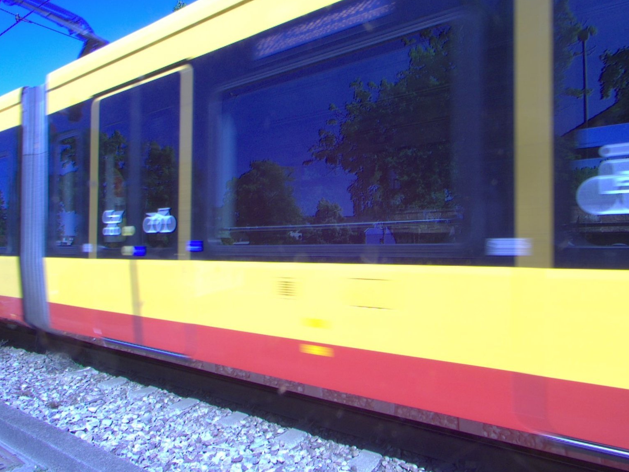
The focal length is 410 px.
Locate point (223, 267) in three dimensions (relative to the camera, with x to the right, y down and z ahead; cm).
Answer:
(-68, 23, 313)

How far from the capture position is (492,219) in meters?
1.97

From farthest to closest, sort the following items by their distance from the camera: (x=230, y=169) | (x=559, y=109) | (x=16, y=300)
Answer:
(x=230, y=169), (x=16, y=300), (x=559, y=109)

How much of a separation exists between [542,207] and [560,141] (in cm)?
32

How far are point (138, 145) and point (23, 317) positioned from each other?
3037 millimetres

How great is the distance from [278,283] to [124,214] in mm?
1871

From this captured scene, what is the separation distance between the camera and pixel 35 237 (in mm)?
4975

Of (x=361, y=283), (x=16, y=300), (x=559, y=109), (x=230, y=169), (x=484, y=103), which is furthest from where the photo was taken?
(x=230, y=169)

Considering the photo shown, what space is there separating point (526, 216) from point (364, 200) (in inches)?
35.7

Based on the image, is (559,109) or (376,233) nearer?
(559,109)

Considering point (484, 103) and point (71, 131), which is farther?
point (71, 131)

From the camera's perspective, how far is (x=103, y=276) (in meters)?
4.15

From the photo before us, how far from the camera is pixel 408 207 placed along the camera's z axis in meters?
2.25

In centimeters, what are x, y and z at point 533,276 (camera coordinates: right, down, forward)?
(105, 18, 187)

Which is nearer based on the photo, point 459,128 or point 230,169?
point 459,128

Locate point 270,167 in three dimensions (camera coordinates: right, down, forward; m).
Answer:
(-0.67, -1.03, 6.37)

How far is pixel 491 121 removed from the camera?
197 cm

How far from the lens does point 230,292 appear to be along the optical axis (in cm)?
308

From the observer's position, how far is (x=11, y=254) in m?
5.40

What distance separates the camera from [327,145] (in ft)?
9.01

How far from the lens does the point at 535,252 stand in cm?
184

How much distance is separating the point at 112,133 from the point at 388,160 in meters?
2.80

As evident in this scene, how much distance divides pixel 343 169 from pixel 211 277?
138cm
